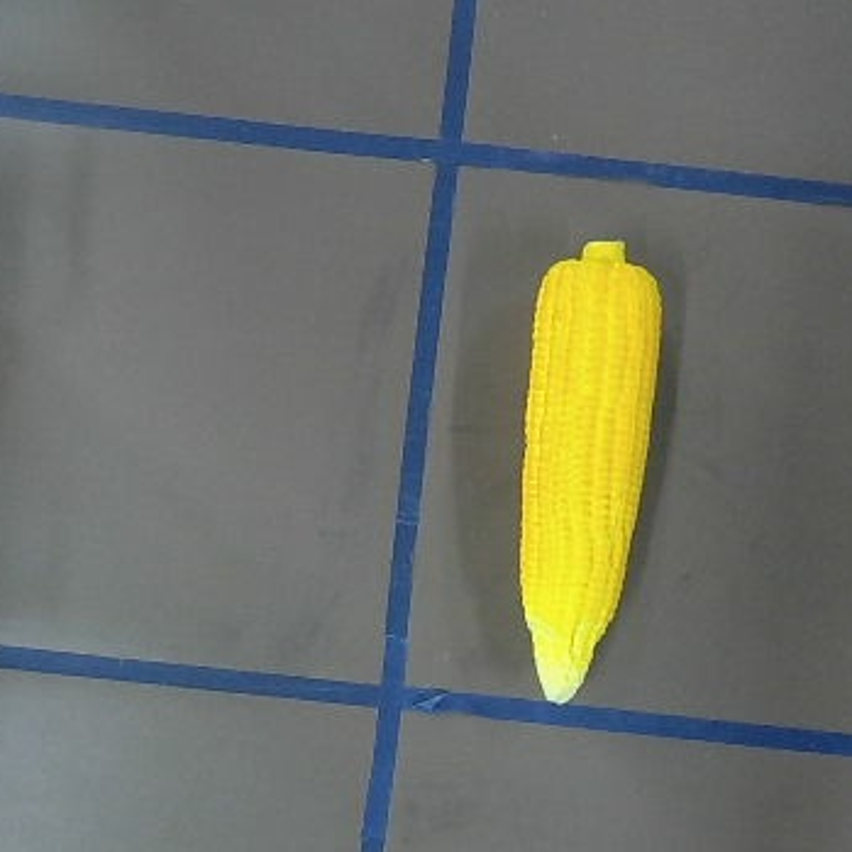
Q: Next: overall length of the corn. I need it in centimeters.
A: I make the corn about 19.1 cm.
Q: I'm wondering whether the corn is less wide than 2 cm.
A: no
